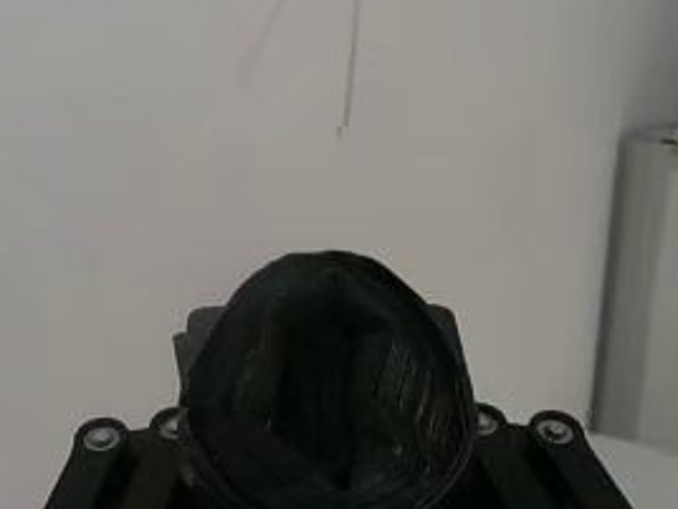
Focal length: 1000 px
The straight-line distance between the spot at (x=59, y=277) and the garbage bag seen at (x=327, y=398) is 7 in.
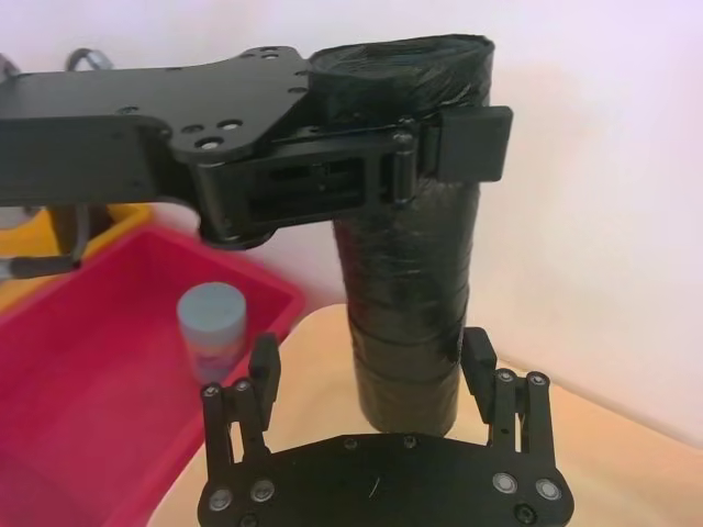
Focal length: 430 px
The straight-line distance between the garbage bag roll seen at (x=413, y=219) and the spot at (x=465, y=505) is 3 in.
